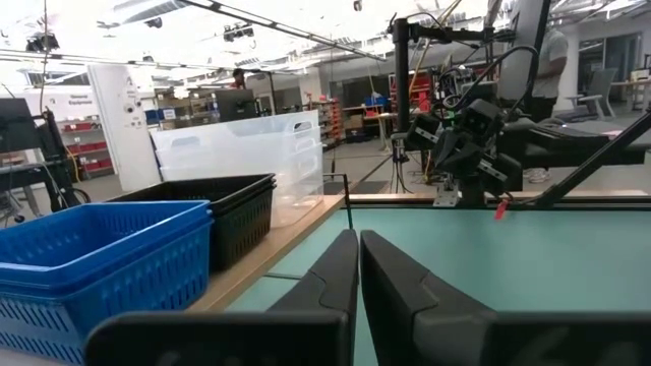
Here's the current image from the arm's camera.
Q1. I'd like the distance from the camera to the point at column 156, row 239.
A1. about 0.217 metres

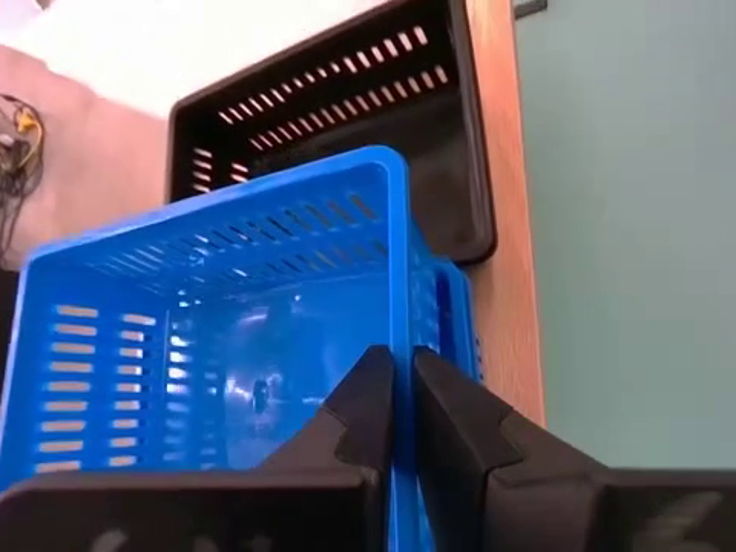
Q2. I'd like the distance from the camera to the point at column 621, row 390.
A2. about 0.316 metres

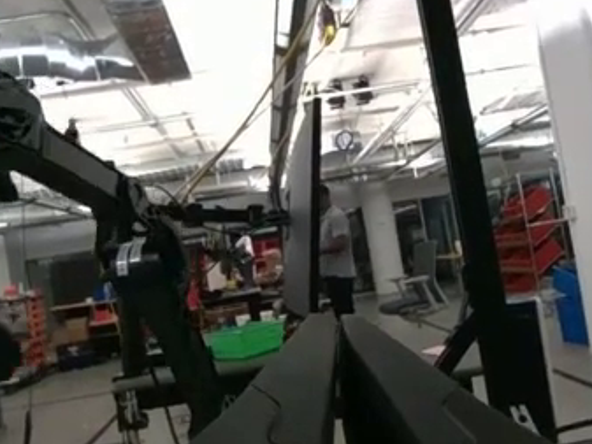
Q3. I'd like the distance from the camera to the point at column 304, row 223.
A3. about 1.073 metres

